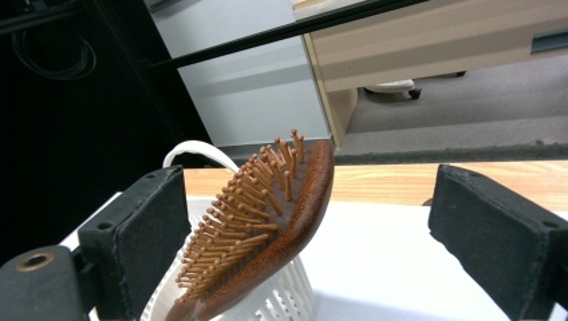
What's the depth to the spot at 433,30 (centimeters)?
I'd estimate 109.7 centimeters.

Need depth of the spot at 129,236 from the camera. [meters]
Roughly 0.067 meters.

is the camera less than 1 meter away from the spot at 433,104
no

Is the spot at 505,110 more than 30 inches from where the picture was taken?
yes

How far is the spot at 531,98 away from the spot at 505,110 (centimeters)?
My estimate is 14.5 centimeters.

